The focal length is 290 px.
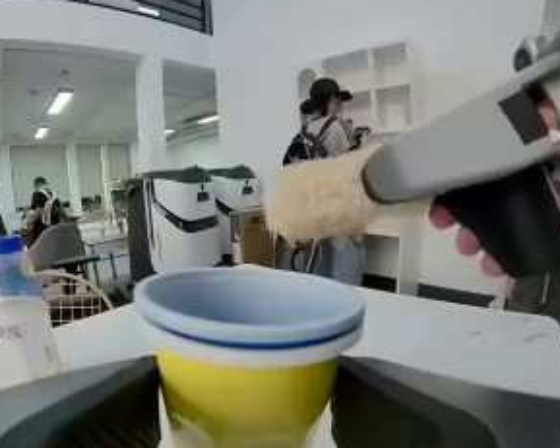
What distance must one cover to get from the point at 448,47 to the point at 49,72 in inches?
166.27

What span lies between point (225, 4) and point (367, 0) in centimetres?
183.9

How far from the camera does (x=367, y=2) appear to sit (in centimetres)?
208.5

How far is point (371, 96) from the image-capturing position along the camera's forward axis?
2.07m

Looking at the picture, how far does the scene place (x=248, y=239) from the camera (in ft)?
8.10

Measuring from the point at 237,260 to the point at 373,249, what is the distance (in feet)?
3.79

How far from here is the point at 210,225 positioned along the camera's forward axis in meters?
2.34

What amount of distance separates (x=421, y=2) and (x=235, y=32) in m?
2.04

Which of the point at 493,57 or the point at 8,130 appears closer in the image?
the point at 493,57

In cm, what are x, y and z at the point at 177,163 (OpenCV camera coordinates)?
(-260.2, -154.5, 705.6)

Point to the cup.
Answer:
[247,386]

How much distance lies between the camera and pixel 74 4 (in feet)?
6.30

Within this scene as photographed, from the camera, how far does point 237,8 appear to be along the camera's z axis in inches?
114.66

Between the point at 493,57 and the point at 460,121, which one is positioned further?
the point at 493,57

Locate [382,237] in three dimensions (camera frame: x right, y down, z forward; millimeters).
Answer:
(838, 111, 2355)

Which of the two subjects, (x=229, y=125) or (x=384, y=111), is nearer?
(x=384, y=111)

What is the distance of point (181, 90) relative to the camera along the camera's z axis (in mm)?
4292

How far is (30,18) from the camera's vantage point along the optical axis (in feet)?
5.39
